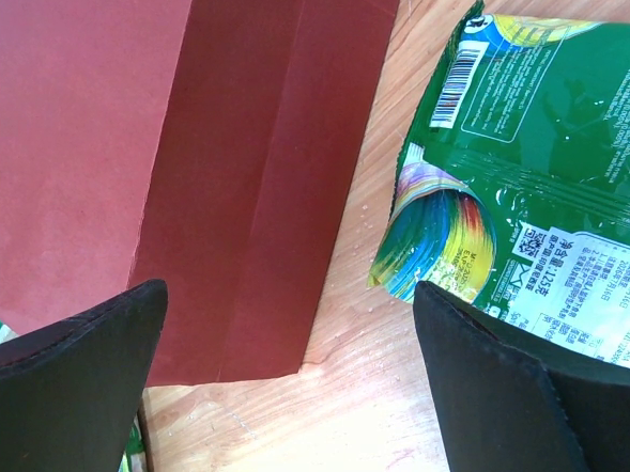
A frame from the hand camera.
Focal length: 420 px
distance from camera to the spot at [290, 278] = 0.230 m.
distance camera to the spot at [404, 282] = 0.185 m.
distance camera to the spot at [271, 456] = 0.279 m.
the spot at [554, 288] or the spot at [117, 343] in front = The spot at [117, 343].
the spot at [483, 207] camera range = 0.160 m.
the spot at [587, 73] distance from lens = 0.144 m.
